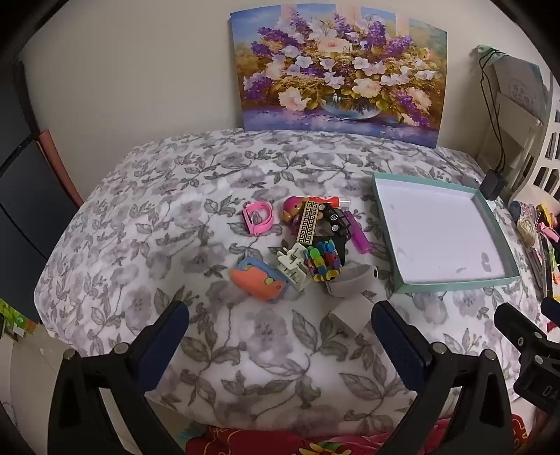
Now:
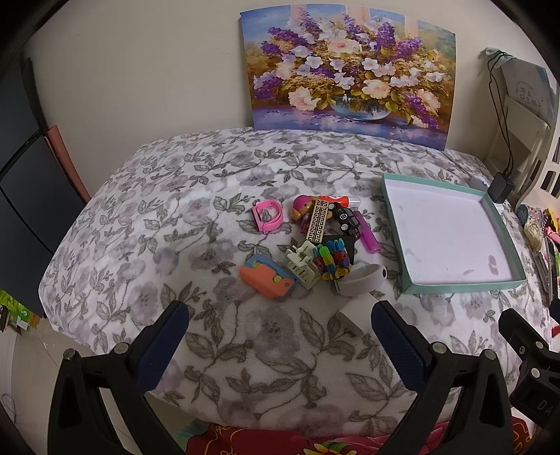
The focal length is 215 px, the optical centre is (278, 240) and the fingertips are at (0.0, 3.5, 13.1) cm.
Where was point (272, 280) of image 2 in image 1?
[264, 282]
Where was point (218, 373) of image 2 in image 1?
[213, 376]
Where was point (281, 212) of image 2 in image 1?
[272, 214]
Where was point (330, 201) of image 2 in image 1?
[320, 202]
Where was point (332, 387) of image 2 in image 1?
[326, 387]
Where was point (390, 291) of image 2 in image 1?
[382, 291]
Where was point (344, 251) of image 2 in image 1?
[335, 252]
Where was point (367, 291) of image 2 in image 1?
[358, 292]
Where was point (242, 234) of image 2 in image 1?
[233, 236]
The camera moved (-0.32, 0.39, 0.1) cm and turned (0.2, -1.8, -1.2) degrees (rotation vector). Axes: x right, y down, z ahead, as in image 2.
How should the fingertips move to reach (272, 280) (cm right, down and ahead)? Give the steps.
Same point in image 1: (264, 282)
Lens distortion: small
Corrected for the turn = (264, 282) rotated by (-0.2, 1.8, 1.2) degrees = (270, 282)
Parallax in x = 270 - 272 = -2 px, too small to triangulate
Depth ≈ 26.5 cm
Right of the camera = (x - centre x) × depth / focal length = (272 - 278) × 26.5 / 215 = -0.7 cm
Down from the camera = (y - centre y) × depth / focal length = (280 - 240) × 26.5 / 215 = 4.9 cm
From the fingertips = (right, down, depth) - fingertips = (-0.7, 4.9, 26.5) - (0.0, 3.5, 13.1) = (-0.7, 1.4, 13.4) cm
Is that point where the fingertips would close? no
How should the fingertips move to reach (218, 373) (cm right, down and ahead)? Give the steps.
Same point in image 1: (213, 376)
Lens distortion: too large to triangulate
Depth ≈ 21.1 cm
Right of the camera ≈ -7.1 cm
Down from the camera ≈ 15.7 cm
From the fingertips = (right, down, depth) - fingertips = (-7.1, 15.7, 21.1) - (0.0, 3.5, 13.1) = (-7.1, 12.2, 8.0) cm
Is that point where the fingertips would close? no
